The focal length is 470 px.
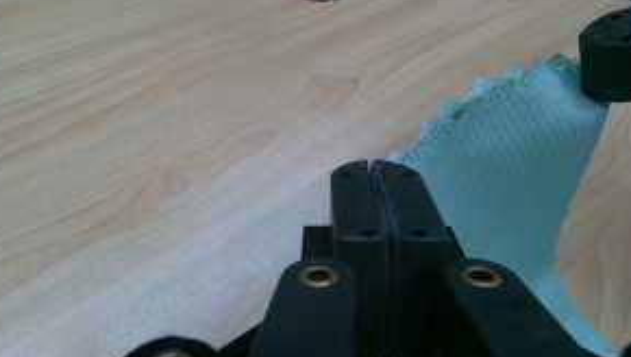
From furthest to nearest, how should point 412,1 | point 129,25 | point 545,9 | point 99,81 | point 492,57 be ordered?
point 545,9 > point 412,1 > point 492,57 > point 129,25 > point 99,81

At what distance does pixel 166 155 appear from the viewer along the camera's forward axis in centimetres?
22.7

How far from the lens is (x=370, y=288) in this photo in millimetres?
78

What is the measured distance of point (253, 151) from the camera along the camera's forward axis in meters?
0.238

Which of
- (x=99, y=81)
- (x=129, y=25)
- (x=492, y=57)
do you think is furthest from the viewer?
(x=492, y=57)

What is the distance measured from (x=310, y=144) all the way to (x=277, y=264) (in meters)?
0.070

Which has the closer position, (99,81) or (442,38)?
(99,81)

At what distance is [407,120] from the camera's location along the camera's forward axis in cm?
27.1

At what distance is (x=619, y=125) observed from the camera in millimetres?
305

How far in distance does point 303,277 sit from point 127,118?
7.58 inches

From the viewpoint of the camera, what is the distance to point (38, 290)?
0.181 metres

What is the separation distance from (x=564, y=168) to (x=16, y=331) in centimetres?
20.2

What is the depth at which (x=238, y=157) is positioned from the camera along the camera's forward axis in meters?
0.234

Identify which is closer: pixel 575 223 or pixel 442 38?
pixel 575 223

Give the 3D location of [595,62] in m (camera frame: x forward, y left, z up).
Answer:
(0.141, -0.085, 0.035)

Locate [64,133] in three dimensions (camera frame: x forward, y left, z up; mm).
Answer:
(222, 118, 21)

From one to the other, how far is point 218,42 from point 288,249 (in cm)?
13.7

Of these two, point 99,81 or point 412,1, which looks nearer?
point 99,81

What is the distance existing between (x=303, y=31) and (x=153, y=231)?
16.2 centimetres

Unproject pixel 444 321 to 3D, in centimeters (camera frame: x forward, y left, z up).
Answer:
(7.0, -1.9, -2.1)

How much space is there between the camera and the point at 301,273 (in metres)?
0.072

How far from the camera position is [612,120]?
306mm

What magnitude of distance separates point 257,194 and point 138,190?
5.4 centimetres
